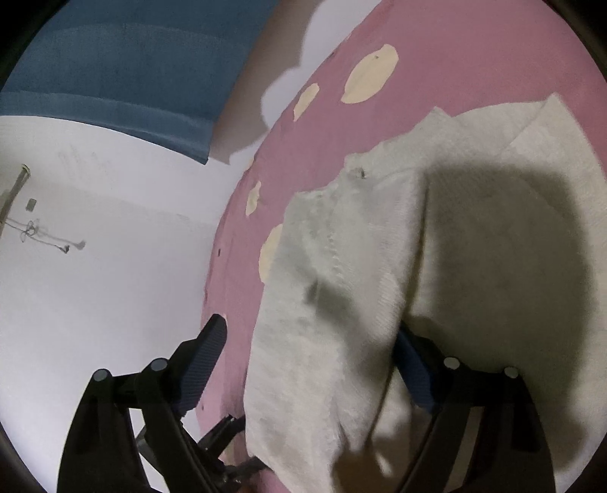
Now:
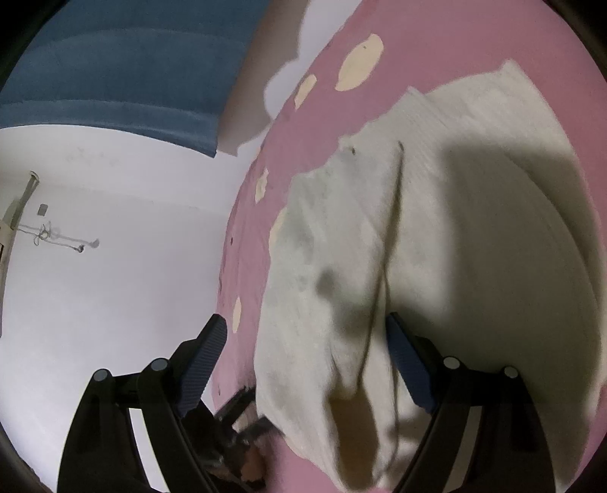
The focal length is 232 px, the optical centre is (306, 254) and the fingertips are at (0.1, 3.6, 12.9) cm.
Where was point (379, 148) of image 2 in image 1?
[394, 172]
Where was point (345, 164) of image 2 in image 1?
[351, 186]
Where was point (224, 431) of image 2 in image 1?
[212, 460]
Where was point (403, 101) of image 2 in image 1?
[426, 122]
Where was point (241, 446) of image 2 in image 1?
[233, 484]
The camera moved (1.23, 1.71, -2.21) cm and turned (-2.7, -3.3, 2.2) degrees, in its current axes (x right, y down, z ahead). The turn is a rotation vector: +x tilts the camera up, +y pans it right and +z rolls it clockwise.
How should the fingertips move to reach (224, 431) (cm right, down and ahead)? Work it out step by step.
In image 1: (212, 460)
Lens distortion: too large to triangulate
Depth ≈ 22.7 cm
Right of the camera ≈ -10.8 cm
Down from the camera ≈ 23.6 cm
Offset = (right, down, depth) − fingertips = (-10.8, 23.6, 22.7) − (0.1, 3.6, 12.9) = (-10.9, 20.0, 9.8) cm
Between the fingers? no
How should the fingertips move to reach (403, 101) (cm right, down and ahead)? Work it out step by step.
In image 1: (426, 122)
Lens distortion: too large to triangulate
Depth ≈ 14.1 cm
Right of the camera ≈ 7.6 cm
Down from the camera ≈ -11.9 cm
Offset = (right, down, depth) − fingertips = (7.6, -11.9, 14.1) − (0.1, 3.6, 12.9) = (7.5, -15.5, 1.2) cm
Between the fingers? no
